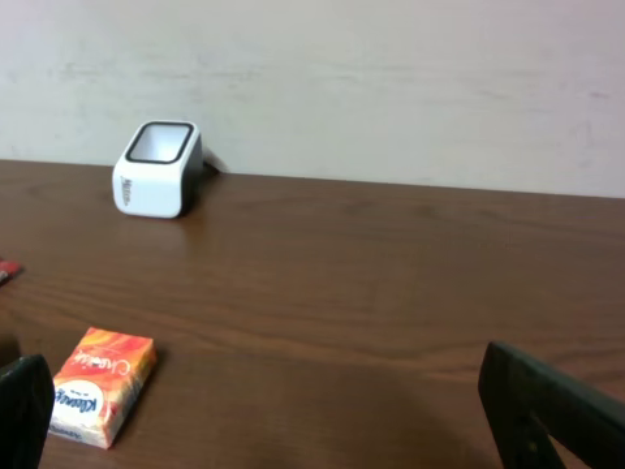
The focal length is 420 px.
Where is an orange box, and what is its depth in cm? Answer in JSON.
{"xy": [102, 375], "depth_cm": 27.3}
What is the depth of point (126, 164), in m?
0.504
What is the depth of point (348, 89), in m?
0.546
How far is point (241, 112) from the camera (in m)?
0.591
